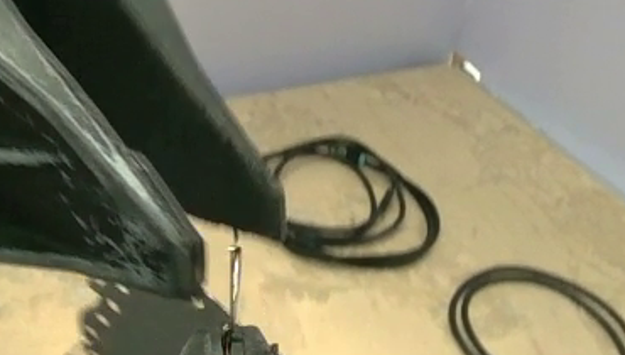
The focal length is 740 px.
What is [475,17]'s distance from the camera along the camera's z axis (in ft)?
3.230

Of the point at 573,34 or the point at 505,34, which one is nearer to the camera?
the point at 573,34

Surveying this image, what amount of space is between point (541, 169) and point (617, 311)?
20.5cm

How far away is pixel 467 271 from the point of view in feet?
2.207

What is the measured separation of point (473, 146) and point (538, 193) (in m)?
0.092

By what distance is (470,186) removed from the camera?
0.778 m

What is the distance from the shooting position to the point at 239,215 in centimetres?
16.6

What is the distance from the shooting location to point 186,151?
0.547ft

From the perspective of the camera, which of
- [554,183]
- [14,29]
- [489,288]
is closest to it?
[14,29]

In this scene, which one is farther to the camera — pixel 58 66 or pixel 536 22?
pixel 536 22

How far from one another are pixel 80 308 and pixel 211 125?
44.6 centimetres

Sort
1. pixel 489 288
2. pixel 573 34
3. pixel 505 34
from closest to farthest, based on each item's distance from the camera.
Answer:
pixel 489 288 < pixel 573 34 < pixel 505 34

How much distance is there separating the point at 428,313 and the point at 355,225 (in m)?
0.113

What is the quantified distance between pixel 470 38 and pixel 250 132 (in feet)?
1.217

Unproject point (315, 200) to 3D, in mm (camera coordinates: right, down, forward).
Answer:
(1, 22, 716)

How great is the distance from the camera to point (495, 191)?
2.551ft

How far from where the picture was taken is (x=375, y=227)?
0.694 metres

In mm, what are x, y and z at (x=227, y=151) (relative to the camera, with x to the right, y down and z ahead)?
(-19, -6, 163)

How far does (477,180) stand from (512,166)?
0.059 meters

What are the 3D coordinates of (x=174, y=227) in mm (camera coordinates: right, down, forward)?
(-27, 10, 139)

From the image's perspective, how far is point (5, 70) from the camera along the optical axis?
0.139 meters

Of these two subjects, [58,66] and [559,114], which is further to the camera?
[559,114]

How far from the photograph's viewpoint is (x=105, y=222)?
0.140 metres
